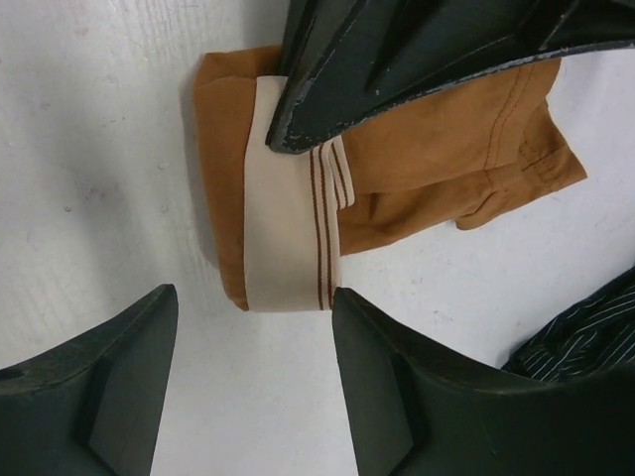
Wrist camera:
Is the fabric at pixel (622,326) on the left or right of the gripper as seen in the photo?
right
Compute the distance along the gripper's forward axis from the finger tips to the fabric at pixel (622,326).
2.8 inches
